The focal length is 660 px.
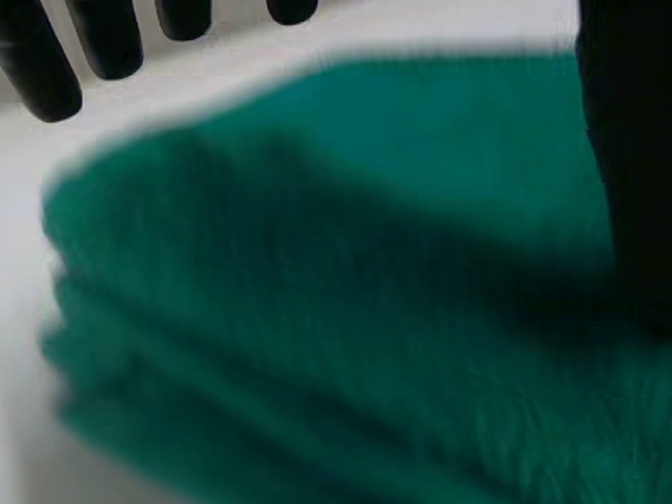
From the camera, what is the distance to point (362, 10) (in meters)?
0.688

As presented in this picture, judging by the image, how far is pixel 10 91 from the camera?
1.907 feet

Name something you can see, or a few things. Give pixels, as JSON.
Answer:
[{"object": "towel", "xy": [362, 367]}]

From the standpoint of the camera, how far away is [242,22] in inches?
26.61

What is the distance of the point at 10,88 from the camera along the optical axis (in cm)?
58.1

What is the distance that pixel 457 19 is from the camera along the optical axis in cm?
63.9

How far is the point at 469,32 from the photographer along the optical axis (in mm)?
605

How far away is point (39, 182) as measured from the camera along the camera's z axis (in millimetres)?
454

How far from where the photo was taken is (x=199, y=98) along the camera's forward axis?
1.749 ft
